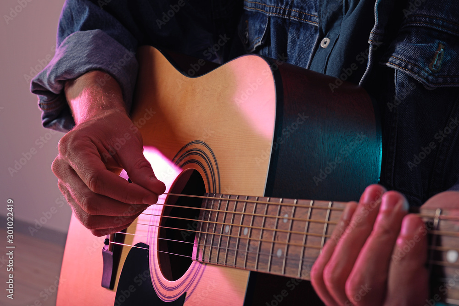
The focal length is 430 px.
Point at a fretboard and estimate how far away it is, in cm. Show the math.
Position in the image: (264, 233)
Opposite edges: (197, 235), (332, 230)
Size in the image = √((332 - 197)² + (235 - 230)²) = 135 px
True size ≈ 9.5 cm
Distance from the camera = focal length · true size / size in the image = 430 · 9.5 / 135 = 30.3 cm
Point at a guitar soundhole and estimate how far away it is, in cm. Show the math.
Position in the image: (179, 225)
Opposite edges: (169, 280), (190, 169)
Size in the image = √((190 - 169)² + (280 - 169)²) = 113 px
True size ≈ 10.7 cm
Distance from the camera = focal length · true size / size in the image = 430 · 10.7 / 113 = 40.7 cm
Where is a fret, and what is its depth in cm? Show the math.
Position in the image: (304, 238)
Opposite edges: (299, 277), (311, 200)
Size in the image = √((311 - 299)² + (277 - 200)²) = 78 px
True size ≈ 5.1 cm
Distance from the camera = focal length · true size / size in the image = 430 · 5.1 / 78 = 28.1 cm
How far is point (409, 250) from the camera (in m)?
0.244
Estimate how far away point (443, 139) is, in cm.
39.1
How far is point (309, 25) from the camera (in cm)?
48.5
